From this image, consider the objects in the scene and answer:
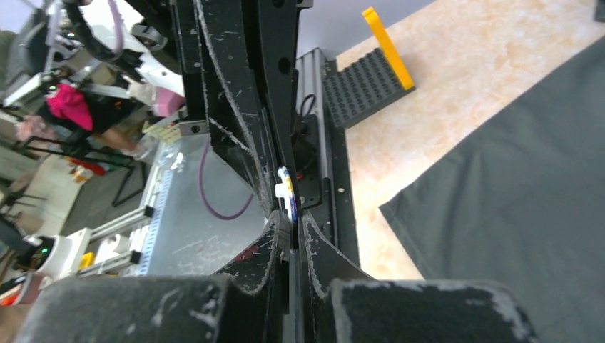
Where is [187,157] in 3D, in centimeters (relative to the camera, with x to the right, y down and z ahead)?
(-31.0, -4.3, 82.7)

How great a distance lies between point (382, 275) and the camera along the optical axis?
391 mm

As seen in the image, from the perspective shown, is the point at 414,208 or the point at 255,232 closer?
the point at 414,208

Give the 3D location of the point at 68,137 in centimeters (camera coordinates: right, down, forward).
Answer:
(-201.9, -31.1, 263.2)

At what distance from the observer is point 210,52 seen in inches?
6.06

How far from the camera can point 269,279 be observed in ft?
0.236

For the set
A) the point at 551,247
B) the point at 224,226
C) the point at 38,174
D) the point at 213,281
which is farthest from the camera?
the point at 38,174

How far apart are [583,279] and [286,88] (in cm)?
32.5

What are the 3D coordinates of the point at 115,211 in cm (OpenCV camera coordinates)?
(-176.3, 35.9, 287.7)

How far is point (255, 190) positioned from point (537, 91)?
400 millimetres

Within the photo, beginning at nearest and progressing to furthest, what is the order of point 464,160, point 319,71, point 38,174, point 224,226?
point 464,160 → point 224,226 → point 319,71 → point 38,174

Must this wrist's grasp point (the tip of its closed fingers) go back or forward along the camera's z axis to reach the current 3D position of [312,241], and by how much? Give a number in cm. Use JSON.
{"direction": "back", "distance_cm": 4.8}

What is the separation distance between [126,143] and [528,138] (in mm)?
2916

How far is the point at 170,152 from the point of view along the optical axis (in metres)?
0.856

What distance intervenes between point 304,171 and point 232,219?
7.13 inches

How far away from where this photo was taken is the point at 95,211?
124.88 inches

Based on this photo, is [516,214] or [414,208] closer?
[516,214]

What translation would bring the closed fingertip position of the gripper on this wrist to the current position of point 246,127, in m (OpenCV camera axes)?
(-0.024, -0.043, 0.006)

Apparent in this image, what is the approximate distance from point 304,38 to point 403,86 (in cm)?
31.1

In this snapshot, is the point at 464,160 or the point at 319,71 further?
the point at 319,71

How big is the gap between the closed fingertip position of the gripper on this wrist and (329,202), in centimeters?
35.0

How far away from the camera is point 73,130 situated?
2620mm

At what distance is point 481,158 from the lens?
0.384 meters

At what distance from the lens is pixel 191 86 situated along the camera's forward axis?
0.192 m

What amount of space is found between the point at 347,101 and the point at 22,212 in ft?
16.048

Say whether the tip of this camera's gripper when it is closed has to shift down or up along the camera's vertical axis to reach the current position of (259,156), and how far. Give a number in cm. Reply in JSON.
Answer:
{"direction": "up", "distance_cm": 2.9}

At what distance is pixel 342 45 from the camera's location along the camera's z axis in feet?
2.348
